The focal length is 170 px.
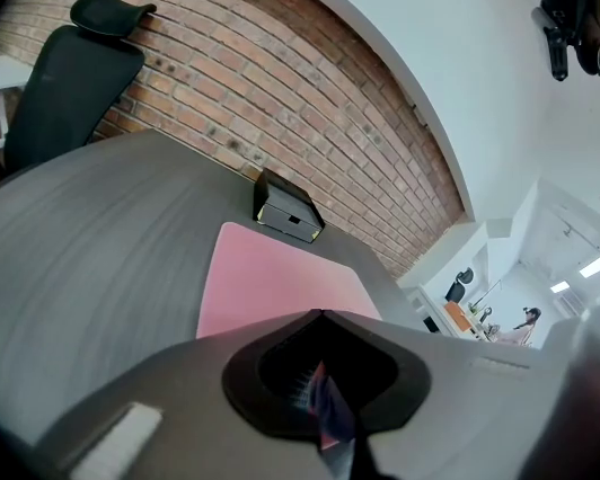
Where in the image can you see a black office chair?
(68, 70)

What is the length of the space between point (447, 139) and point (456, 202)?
67.0cm

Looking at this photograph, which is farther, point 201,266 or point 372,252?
point 372,252

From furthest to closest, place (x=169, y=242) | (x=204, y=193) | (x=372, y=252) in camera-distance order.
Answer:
(x=372, y=252)
(x=204, y=193)
(x=169, y=242)

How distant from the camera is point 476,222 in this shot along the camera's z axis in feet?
2.955

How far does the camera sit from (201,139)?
509mm

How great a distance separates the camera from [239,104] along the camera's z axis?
465 millimetres

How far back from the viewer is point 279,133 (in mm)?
549

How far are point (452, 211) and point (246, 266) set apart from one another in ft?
4.678

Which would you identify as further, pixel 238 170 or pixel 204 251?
pixel 238 170

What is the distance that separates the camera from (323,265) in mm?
477

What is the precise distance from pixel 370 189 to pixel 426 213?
53.0 centimetres

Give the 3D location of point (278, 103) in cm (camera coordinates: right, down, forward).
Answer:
(-8.7, -46.7, 48.3)

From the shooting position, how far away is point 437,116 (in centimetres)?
44.0

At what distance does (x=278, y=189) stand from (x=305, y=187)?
18.9cm

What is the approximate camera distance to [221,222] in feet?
1.160

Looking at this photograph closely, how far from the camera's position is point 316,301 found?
0.343 m

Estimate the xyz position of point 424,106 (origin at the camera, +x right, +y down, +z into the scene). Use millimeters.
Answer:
(478, -528, 447)
